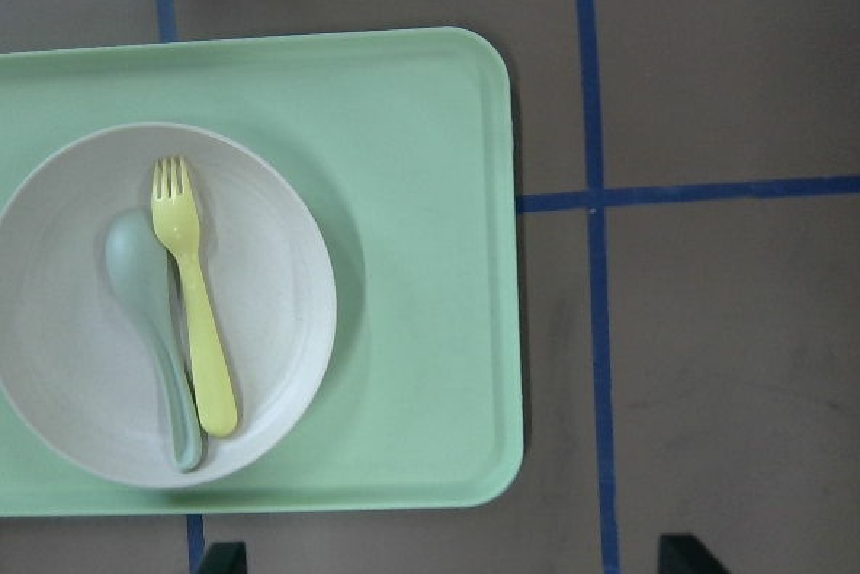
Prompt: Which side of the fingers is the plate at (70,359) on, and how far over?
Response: 0.210m to the left

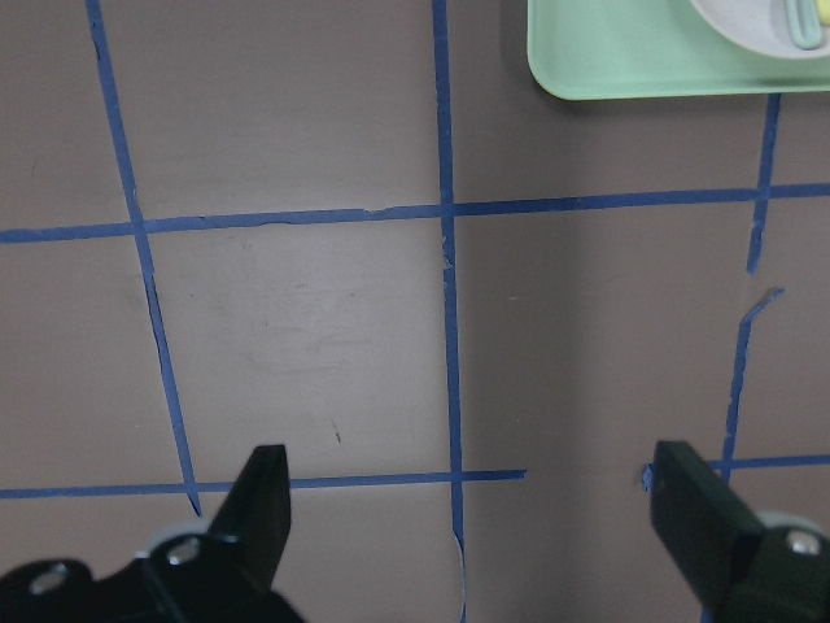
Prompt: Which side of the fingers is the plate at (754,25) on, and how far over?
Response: 0.211m to the right

